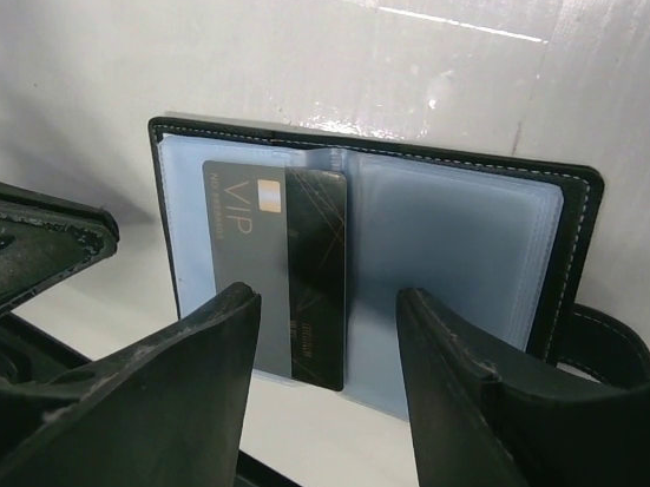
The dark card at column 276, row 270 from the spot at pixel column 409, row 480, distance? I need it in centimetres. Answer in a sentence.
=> A string stretched from the dark card at column 276, row 270 to the spot at pixel column 409, row 480 would measure 10.7 cm.
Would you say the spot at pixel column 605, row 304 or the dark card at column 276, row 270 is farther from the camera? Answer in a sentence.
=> Comparing how far the spot at pixel column 605, row 304 and the dark card at column 276, row 270 are from the camera, the farther is the dark card at column 276, row 270.
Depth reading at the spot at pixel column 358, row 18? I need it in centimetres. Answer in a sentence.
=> The range from the camera to the spot at pixel column 358, row 18 is 13.7 cm.
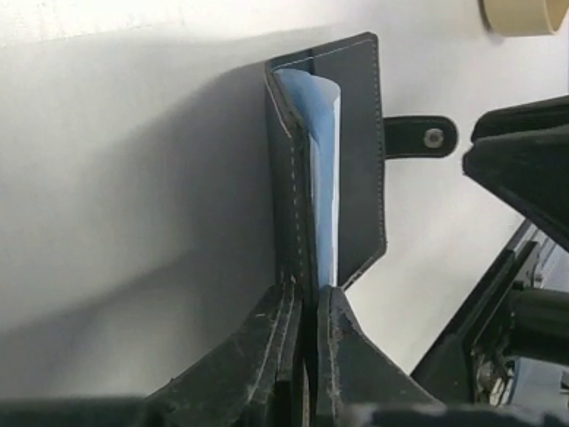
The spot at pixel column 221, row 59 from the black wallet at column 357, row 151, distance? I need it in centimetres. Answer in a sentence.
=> A string stretched from the spot at pixel column 221, row 59 to the black wallet at column 357, row 151 would measure 7.3 cm.
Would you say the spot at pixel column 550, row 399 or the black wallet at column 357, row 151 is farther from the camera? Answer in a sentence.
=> Comparing how far the spot at pixel column 550, row 399 and the black wallet at column 357, row 151 are from the camera, the farther is the spot at pixel column 550, row 399.
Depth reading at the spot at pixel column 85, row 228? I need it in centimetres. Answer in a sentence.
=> The range from the camera to the spot at pixel column 85, row 228 is 16.2 cm.
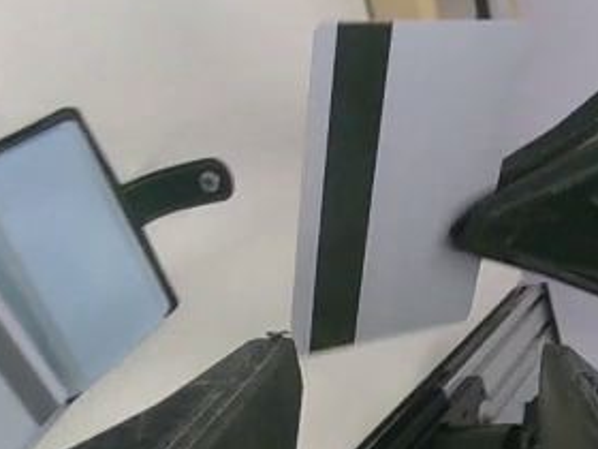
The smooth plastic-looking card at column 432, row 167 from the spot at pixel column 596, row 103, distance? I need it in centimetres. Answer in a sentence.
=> A string stretched from the smooth plastic-looking card at column 432, row 167 to the spot at pixel column 596, row 103 would measure 6.1 cm.
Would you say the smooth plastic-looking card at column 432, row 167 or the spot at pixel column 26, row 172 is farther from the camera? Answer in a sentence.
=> Comparing how far the smooth plastic-looking card at column 432, row 167 and the spot at pixel column 26, row 172 are from the camera, the farther is the spot at pixel column 26, row 172.
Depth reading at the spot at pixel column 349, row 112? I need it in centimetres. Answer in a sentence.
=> The range from the camera to the spot at pixel column 349, row 112 is 18.7 cm.
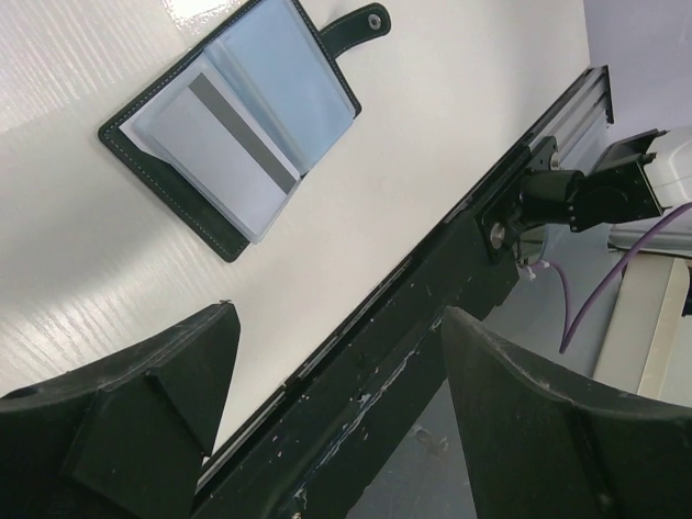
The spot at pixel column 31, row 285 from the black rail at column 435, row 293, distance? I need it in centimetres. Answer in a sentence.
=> A string stretched from the spot at pixel column 31, row 285 to the black rail at column 435, row 293 would measure 32.2 cm.
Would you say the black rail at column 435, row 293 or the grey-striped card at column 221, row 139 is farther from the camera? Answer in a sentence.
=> Comparing how far the black rail at column 435, row 293 and the grey-striped card at column 221, row 139 are from the camera, the farther is the black rail.
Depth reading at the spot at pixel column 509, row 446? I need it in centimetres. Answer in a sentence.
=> The range from the camera to the spot at pixel column 509, row 446 is 8.3 cm.
